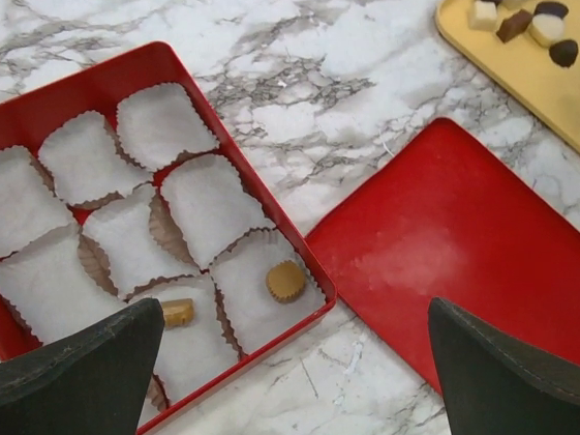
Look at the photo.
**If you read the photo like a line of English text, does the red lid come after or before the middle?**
after

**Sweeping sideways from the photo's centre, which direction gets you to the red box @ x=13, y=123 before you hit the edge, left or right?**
left

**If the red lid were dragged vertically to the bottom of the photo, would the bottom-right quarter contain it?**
yes

